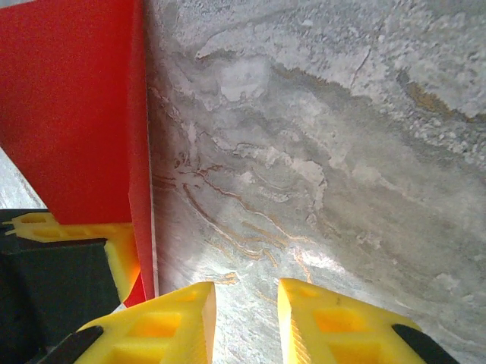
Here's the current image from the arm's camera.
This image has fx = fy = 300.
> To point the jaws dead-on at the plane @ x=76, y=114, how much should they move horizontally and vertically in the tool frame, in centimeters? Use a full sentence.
Aligning the claw with the plane @ x=76, y=114 in the gripper's own frame takes 8.1 centimeters to the left and 4.2 centimeters up.
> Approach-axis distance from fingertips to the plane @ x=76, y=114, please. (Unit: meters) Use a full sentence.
Projected onto the approach axis, the distance from the fingertips to the plane @ x=76, y=114 comes to 0.072 meters.
